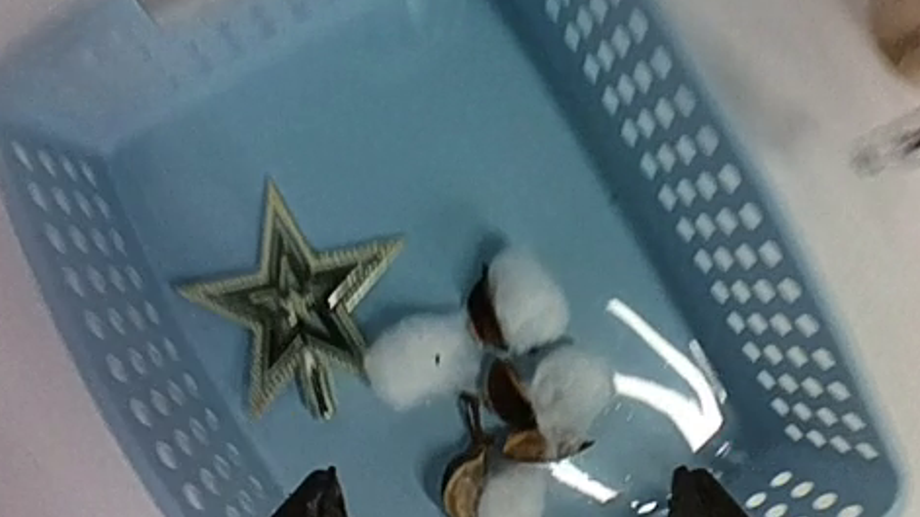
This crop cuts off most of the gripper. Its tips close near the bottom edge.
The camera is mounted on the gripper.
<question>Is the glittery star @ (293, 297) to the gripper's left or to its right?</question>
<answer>Left.</answer>
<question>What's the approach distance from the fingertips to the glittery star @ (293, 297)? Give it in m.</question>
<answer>0.134 m.</answer>
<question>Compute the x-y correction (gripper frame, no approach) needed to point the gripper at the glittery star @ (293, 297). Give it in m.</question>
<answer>Left: 0.084 m and down: 0.062 m.</answer>
